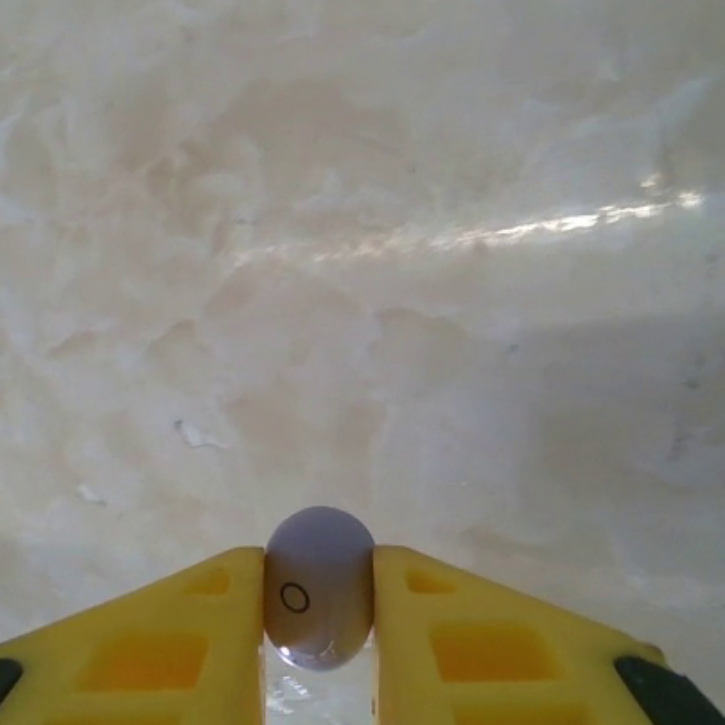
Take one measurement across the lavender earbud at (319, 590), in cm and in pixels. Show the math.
True size: about 2.0 cm
Opposite edges: (319, 506), (319, 670)
Apparent size = 670 - 506 = 164 px
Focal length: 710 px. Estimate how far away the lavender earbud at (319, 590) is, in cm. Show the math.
Depth = focal length * true size / apparent size = 710 * 2.0 / 164 = 8.7 cm
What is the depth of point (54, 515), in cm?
22.5
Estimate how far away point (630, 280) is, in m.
0.124
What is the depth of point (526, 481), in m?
0.141
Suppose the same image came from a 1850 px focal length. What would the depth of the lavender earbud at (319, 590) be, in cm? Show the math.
Depth = focal length * true size / apparent size = 1850 * 2.0 / 164 = 22.6 cm
